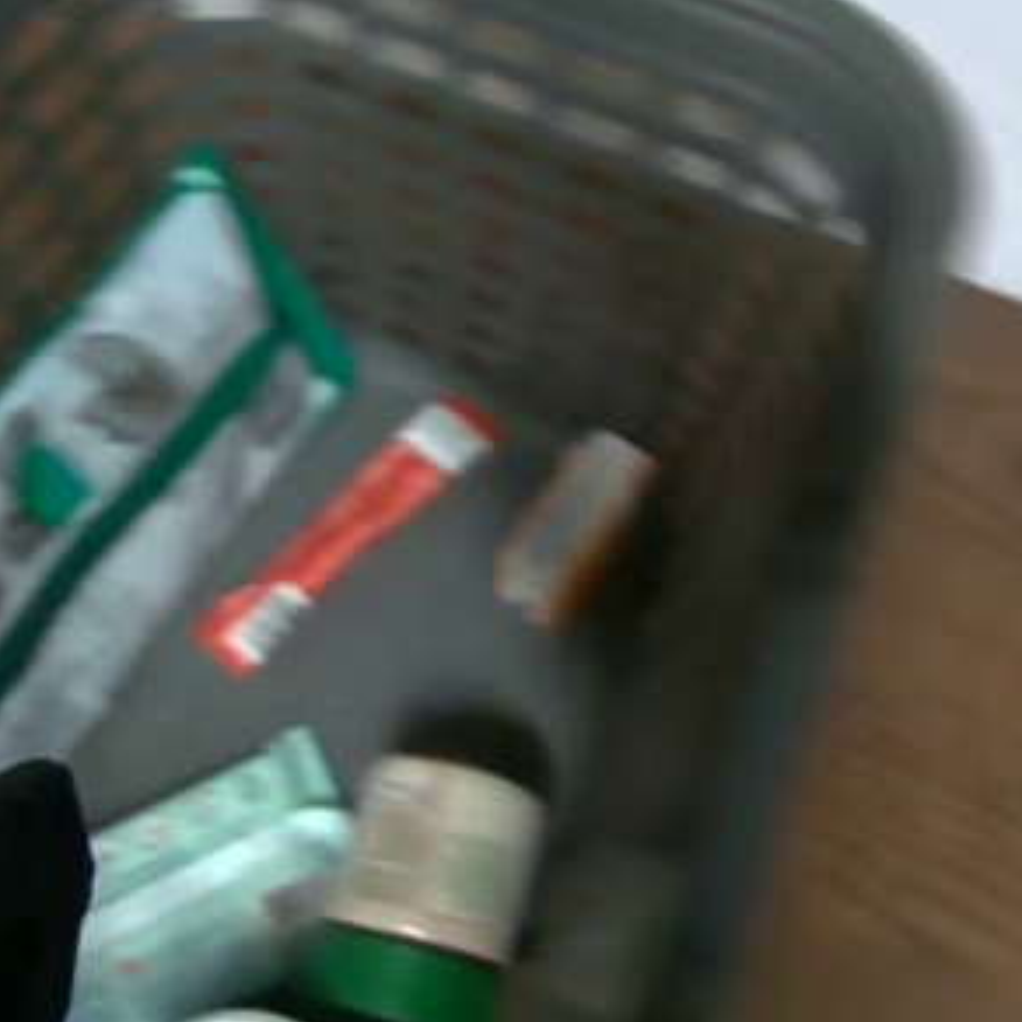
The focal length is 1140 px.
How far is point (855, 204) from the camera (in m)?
0.327
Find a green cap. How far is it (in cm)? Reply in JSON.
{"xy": [383, 974], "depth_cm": 36.7}
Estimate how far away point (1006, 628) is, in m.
0.549
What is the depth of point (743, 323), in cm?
40.7
